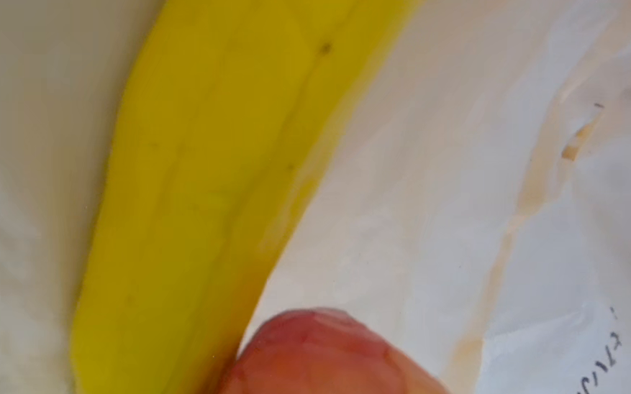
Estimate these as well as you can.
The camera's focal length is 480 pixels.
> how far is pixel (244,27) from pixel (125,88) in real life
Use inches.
about 0.9 inches
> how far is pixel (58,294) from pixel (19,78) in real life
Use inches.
about 1.7 inches
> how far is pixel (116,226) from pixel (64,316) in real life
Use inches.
about 1.1 inches
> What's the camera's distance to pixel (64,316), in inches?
about 3.6 inches
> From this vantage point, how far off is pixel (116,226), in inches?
about 3.2 inches
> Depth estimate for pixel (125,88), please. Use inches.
about 3.3 inches
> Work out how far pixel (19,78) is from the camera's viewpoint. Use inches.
about 2.6 inches
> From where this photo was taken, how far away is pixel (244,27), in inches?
about 3.0 inches
